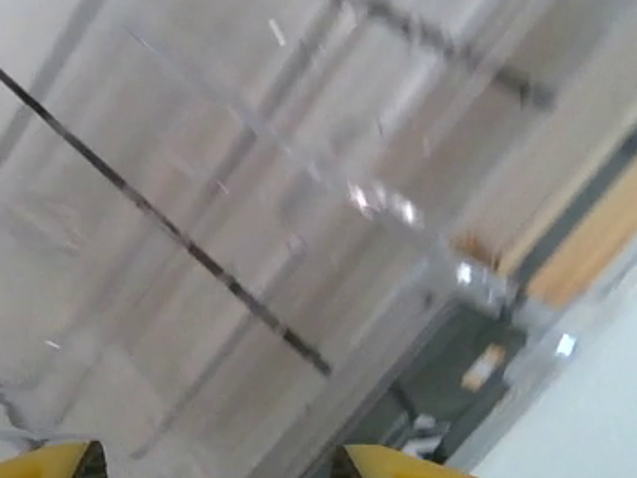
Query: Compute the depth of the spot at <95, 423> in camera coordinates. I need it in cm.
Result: 25.7cm
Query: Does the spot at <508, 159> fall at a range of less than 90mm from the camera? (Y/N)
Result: N
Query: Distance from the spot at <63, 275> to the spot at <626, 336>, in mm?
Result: 190mm
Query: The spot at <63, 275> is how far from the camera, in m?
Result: 0.272m
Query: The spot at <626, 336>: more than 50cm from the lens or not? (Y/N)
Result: N
